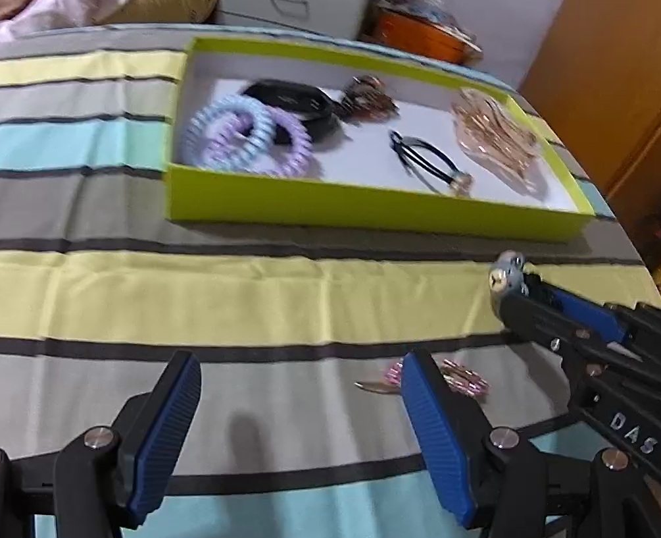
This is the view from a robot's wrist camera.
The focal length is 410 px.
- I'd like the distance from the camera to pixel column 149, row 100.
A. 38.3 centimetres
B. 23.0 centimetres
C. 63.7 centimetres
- B. 23.0 centimetres
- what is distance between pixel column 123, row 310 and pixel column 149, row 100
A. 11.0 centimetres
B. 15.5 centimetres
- B. 15.5 centimetres
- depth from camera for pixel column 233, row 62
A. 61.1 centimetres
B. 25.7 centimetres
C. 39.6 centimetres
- B. 25.7 centimetres
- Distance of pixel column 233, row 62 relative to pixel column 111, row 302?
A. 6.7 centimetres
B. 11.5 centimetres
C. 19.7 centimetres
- C. 19.7 centimetres
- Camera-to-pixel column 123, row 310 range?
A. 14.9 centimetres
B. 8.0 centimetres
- A. 14.9 centimetres
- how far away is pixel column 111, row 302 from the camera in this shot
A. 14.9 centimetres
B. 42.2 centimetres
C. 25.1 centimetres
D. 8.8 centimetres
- A. 14.9 centimetres
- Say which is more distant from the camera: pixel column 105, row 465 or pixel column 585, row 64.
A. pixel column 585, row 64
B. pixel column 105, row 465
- A. pixel column 585, row 64
